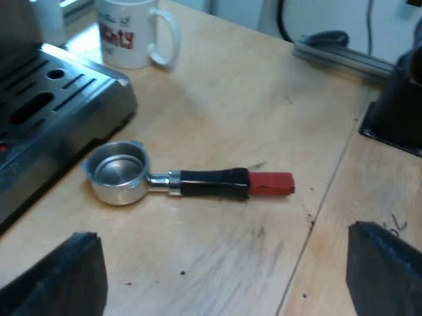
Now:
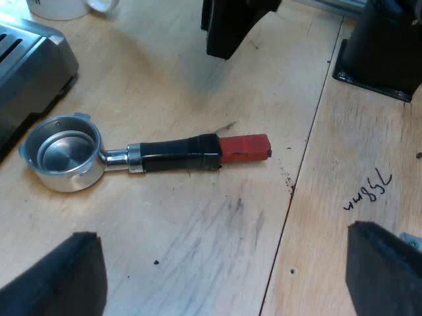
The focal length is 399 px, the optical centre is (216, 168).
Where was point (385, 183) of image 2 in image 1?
[400, 228]
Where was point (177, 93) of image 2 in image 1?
[217, 134]
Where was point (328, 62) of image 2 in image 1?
[356, 119]
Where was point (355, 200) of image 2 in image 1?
hidden
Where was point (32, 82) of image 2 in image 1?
[99, 113]
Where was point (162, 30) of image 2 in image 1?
[210, 83]
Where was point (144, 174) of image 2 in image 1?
[180, 197]
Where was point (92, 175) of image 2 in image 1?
[137, 192]
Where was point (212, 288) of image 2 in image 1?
[230, 301]
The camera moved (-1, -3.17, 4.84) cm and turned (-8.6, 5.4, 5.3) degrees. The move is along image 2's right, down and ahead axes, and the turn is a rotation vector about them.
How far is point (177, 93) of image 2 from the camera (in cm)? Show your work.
In image 1: (217, 134)
Lens distortion: small
With the camera's turn undone = (217, 134) rotated by (8.6, -5.4, -5.3) degrees = (173, 74)
Disparity in y = 74 - 93 = -19 px
Pixels from centre = 74 - 168 = -94 px
Depth = (focal length * move down - pixels from centre * move ahead) / disparity = (399 * (-3.17) - (-94) * 4.84) / (-19) = (-1264.83 - (-454.96)) / (-19) = -809.87 / (-19) = 42.6 cm
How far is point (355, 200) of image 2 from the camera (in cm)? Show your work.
In image 1: hidden, so can't triangulate
Estimated depth ≈ 37.7 cm
